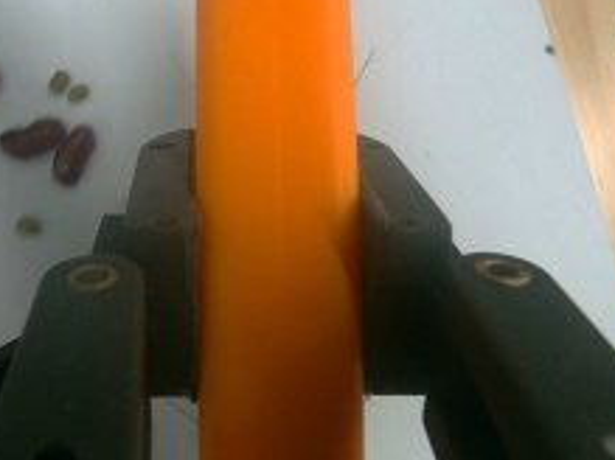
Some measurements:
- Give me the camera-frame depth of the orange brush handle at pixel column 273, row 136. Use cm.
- About 7.4 cm.
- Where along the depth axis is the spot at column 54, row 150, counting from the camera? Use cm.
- 14.1 cm from the camera.
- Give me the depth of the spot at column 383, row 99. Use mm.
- The camera is 209 mm from the spot at column 383, row 99.
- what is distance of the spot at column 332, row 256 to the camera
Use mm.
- 78 mm or so.
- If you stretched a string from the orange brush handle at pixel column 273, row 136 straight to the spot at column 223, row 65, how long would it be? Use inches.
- It's about 0.4 in.
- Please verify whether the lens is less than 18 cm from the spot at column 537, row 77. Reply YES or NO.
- NO
